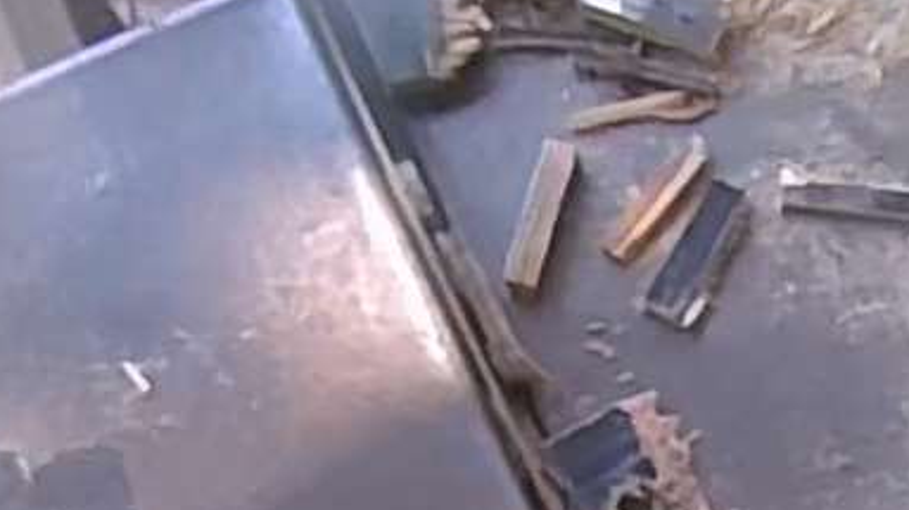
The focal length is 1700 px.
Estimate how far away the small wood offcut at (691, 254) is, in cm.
67.9
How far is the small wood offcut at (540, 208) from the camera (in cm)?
67.9
